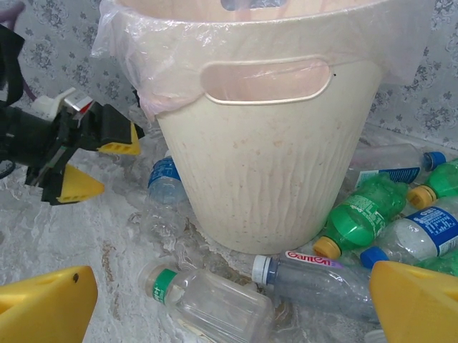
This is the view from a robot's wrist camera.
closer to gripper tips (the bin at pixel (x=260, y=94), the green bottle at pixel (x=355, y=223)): The bin
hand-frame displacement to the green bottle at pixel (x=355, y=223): Right 15.4 cm / down 13.2 cm / forward 21.4 cm
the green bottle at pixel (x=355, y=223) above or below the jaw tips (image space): Above
